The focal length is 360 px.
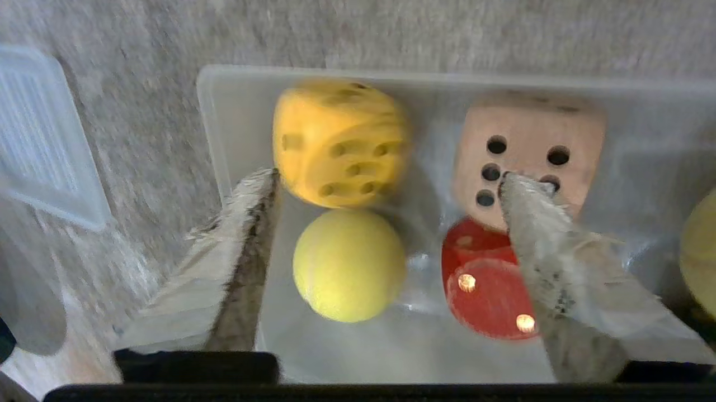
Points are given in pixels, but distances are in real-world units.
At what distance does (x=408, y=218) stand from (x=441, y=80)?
3.37 inches

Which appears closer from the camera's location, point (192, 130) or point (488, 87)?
point (488, 87)

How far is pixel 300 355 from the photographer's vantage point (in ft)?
1.115

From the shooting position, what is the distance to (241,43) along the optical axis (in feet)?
0.788

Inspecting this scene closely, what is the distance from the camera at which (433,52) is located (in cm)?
18.2

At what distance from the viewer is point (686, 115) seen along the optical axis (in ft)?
0.478

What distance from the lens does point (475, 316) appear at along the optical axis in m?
0.170

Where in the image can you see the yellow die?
(341, 142)

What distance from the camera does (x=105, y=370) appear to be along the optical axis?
25.82 inches

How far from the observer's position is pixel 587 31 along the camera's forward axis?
152 mm

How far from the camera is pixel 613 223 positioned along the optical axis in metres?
0.172

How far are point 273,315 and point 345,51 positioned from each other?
0.799 feet

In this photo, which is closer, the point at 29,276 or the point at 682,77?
the point at 682,77

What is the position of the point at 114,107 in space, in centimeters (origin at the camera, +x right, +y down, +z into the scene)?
(-22.7, -8.9, 33.3)

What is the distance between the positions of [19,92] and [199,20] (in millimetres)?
315

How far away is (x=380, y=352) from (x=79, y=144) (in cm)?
38.2

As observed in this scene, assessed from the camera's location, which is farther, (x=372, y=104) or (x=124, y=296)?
(x=124, y=296)

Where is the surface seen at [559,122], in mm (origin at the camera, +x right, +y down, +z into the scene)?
(77, -31, 136)
